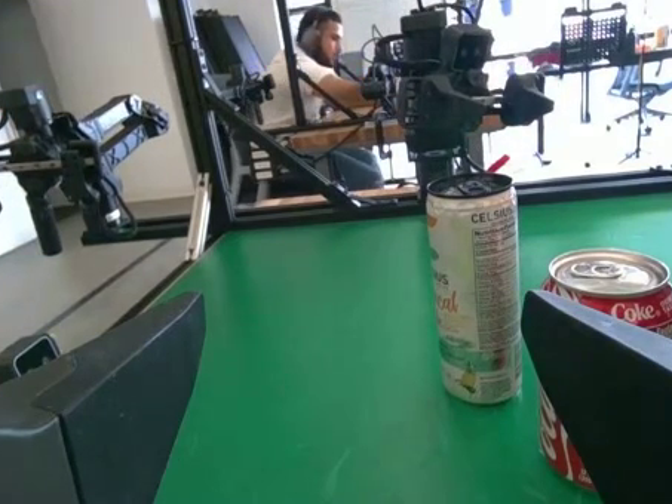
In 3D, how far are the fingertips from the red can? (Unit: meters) I'd put it at 0.163 meters.
